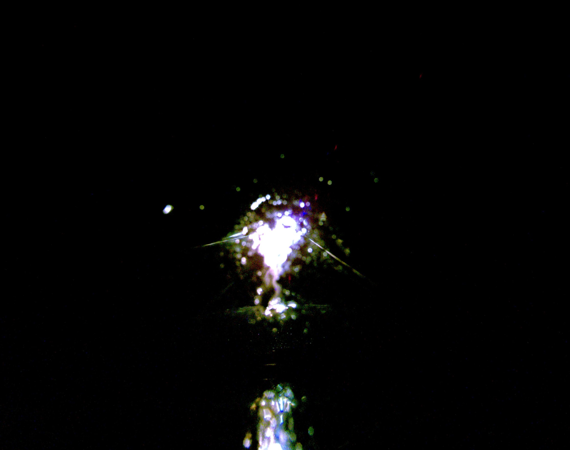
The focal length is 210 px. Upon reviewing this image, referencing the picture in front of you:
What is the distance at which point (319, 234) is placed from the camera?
1146 inches

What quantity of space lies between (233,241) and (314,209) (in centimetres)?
965

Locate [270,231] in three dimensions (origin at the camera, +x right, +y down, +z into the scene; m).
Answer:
(-2.92, 1.28, 34.02)

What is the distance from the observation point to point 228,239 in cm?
2547

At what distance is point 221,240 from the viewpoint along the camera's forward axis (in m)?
22.7

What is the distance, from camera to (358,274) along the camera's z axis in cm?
656

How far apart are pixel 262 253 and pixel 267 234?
22268 millimetres

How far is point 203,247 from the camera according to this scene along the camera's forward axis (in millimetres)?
17717

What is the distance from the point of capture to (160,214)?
77.5m

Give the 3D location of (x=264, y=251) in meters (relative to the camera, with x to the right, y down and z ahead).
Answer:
(-1.51, 1.68, 13.04)

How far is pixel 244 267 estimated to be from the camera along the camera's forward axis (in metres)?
7.70

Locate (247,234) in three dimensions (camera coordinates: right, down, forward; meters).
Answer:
(-7.23, 1.85, 37.43)

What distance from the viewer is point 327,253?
38.5 ft

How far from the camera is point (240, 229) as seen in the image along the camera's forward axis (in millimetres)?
34861
